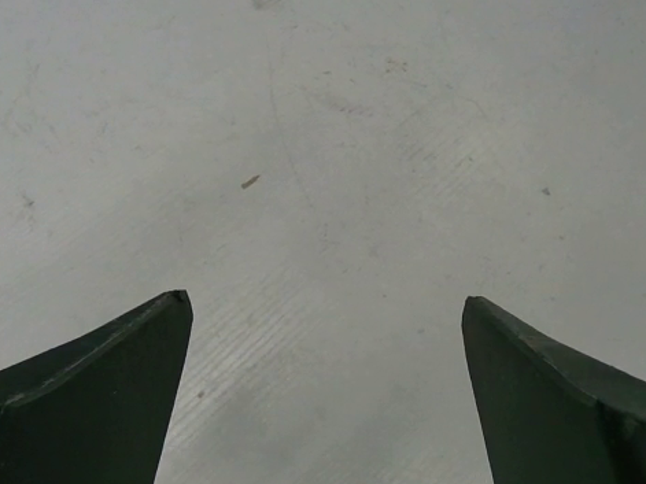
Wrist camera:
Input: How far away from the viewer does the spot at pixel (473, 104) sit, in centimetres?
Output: 34.9cm
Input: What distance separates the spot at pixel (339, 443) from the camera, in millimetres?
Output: 282mm
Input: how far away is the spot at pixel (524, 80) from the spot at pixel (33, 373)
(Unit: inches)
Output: 13.8in
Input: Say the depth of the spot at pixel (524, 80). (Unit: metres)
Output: 0.358m
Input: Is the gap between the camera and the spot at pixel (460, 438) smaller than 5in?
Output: no
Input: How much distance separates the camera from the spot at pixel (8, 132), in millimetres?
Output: 316mm
